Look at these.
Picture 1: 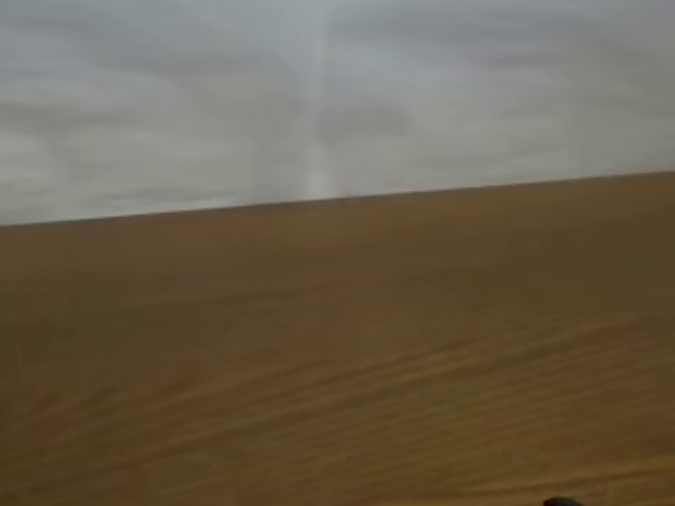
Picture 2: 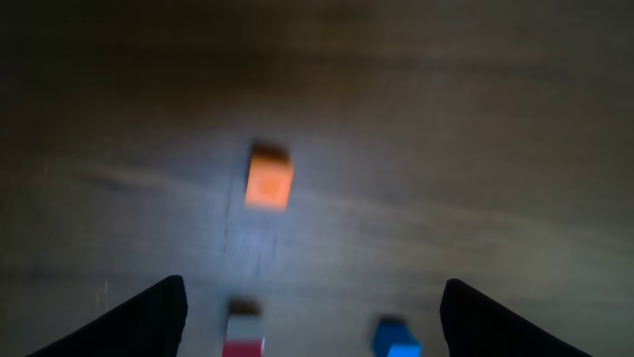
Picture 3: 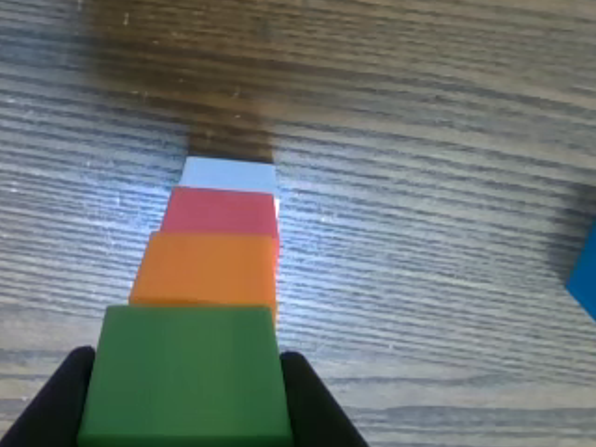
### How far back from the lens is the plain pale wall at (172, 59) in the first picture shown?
Its depth is about 58.3cm.

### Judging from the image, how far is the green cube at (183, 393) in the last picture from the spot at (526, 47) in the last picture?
~13.6cm

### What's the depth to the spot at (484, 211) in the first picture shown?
Approximately 70.9cm.

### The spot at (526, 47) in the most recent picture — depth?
The depth is 17.1cm.

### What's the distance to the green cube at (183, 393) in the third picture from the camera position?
It's 8.2cm away.

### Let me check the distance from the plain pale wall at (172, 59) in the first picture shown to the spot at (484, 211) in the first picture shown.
Close to 33.7cm.

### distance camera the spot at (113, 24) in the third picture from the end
Estimated at 55.0cm.

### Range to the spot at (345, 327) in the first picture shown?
The depth is 48.5cm.

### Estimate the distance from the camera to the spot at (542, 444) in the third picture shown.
The camera is 23.1cm from the spot at (542, 444) in the third picture shown.

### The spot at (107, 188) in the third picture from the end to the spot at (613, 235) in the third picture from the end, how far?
Roughly 46.8cm in a straight line.

